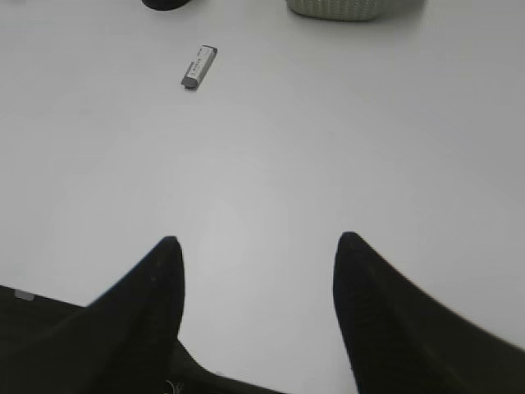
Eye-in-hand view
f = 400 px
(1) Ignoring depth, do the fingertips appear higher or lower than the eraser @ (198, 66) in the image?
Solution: The fingertips are lower in the image.
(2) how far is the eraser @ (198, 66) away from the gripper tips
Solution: It measures 14.5 inches.
